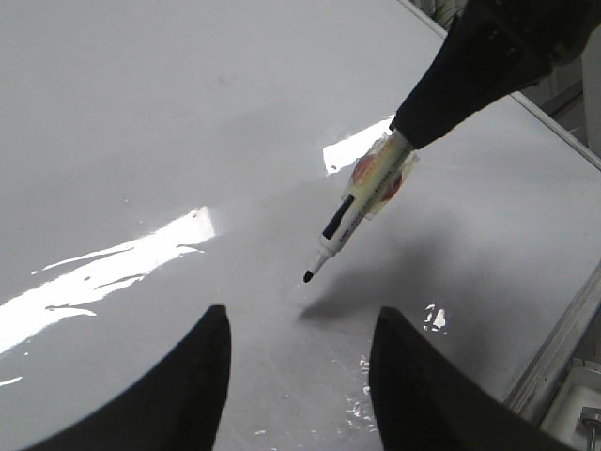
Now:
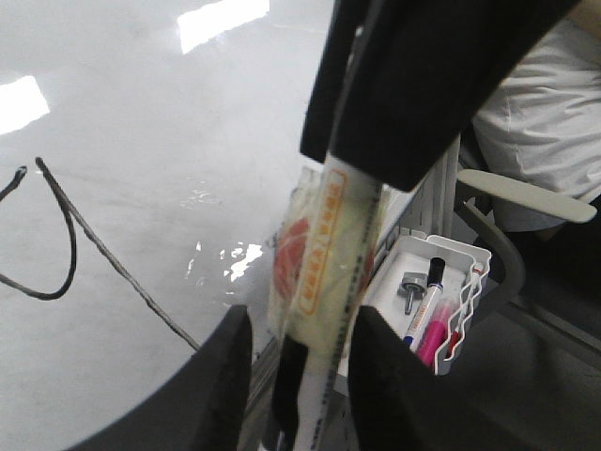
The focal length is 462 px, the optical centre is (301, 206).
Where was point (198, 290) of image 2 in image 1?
hidden
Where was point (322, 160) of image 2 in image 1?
moved
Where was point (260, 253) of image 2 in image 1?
hidden
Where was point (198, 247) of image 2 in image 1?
hidden
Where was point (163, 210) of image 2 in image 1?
hidden
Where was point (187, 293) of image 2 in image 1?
hidden
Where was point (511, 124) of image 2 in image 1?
out of view
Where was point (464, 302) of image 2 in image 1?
out of view
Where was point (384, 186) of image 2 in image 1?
moved
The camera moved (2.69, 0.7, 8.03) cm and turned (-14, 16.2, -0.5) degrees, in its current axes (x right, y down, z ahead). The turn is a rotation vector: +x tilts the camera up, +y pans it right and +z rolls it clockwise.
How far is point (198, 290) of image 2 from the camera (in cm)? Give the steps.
Match in image 1: hidden, so can't triangulate
Depth ≈ 22.2 cm
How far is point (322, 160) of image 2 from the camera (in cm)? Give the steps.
Match in image 1: it moved, so can't triangulate
Depth ≈ 11.8 cm
